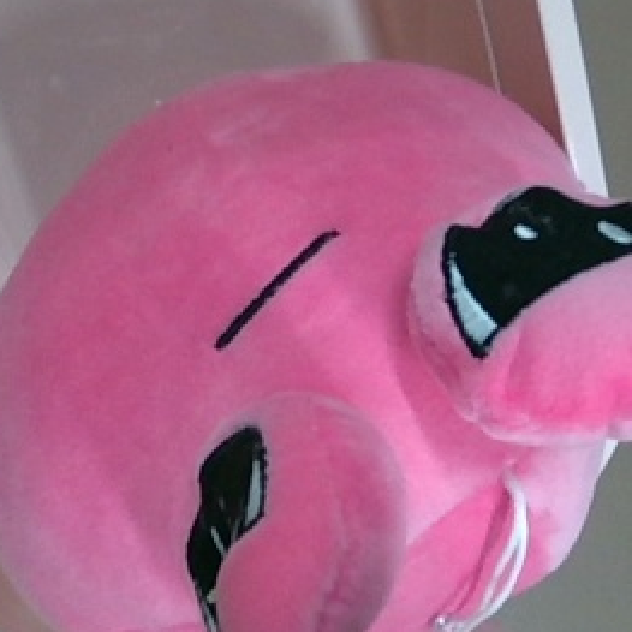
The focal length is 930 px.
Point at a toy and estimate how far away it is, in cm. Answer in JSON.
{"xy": [325, 349], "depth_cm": 18.7}
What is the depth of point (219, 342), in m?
0.197
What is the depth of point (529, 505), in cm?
18.0
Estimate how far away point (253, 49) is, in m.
0.388
